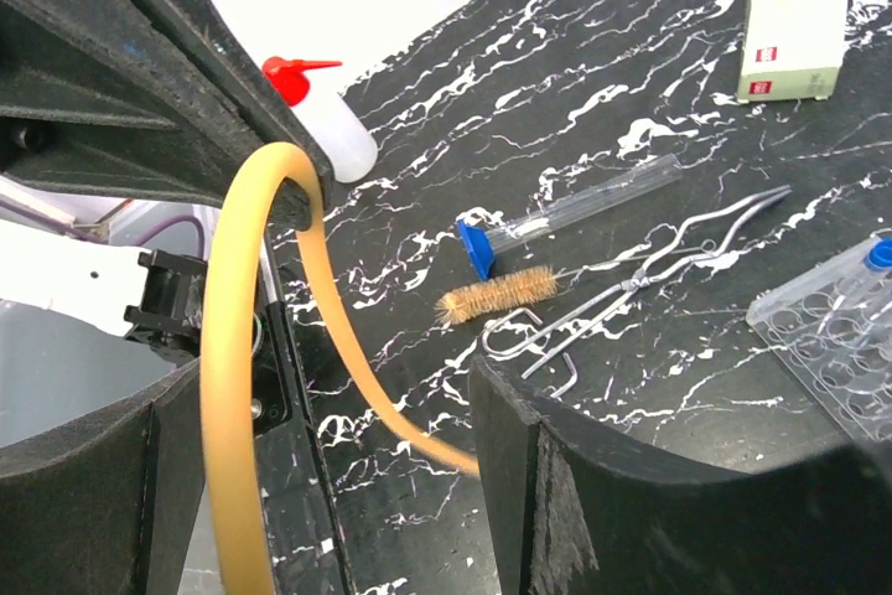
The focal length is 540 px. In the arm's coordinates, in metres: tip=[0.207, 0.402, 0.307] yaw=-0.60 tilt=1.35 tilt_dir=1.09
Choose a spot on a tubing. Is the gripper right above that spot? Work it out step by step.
Tubing: pixel (276, 161)
Spot straight below the gripper: (548, 482)
Error right in the picture ≈ 0.021 m (measured parallel to the ground, though from here the point appears left of the landing spot)
Error up in the picture ≈ 0.019 m
Picture right, in the arm's axes = (cos(yaw), sin(yaw)) = (cos(-0.60), sin(-0.60)) = (0.825, -0.565)
Picture up, in the arm's axes = (-sin(yaw), cos(yaw)) = (0.565, 0.825)
Move = error right · picture right + error up · picture up = 0.021 · (0.825, -0.565) + 0.019 · (0.565, 0.825) = (0.028, 0.004) m
Goal = tip + move = (0.207, 0.402) + (0.028, 0.004) = (0.235, 0.406) m
Length of the move = √(0.028² + 0.004²) = 0.028 m
Lined up (within 0.02 m)? 0.028 ≥ 0.02, so no
